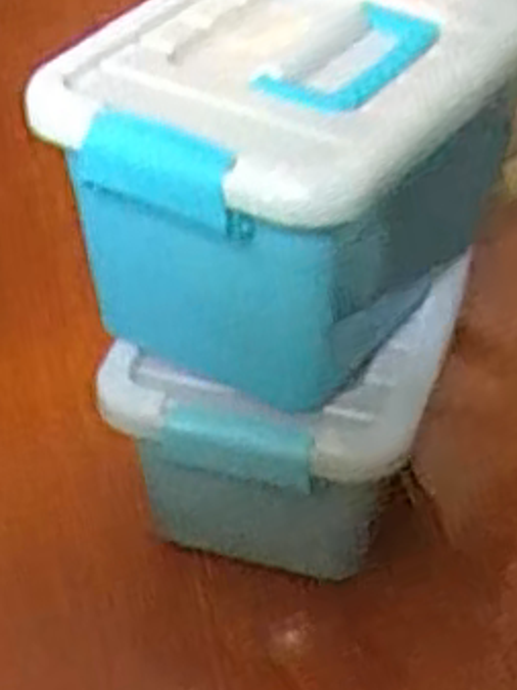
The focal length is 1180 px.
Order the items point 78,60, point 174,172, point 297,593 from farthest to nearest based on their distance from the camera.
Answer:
point 297,593
point 78,60
point 174,172

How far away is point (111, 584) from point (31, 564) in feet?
0.19

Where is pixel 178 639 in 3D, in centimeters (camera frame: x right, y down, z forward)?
(-5.7, 21.1, 82.6)

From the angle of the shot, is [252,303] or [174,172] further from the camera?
[252,303]

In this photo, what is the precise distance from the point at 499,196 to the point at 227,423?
394 mm

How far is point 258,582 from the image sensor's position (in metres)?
0.83

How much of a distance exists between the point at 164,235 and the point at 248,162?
91 millimetres

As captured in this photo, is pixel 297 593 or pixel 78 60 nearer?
pixel 78 60

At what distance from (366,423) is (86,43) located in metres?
0.25

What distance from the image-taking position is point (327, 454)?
63.4cm

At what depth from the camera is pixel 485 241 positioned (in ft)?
3.22

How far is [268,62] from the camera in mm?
649

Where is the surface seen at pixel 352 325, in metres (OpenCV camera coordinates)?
(0.054, -0.010, 0.688)

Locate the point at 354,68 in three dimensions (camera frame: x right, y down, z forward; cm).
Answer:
(5.1, -14.6, 65.2)

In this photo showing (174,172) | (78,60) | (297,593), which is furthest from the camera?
(297,593)

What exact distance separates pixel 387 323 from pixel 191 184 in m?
0.18

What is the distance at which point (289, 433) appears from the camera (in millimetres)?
637

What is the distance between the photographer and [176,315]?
68.1 centimetres

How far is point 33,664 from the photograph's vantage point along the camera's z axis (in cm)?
80.4

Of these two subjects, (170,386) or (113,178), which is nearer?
(113,178)

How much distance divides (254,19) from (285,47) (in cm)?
3.5

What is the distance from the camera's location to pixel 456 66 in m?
0.63

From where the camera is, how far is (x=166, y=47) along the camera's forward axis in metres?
0.66
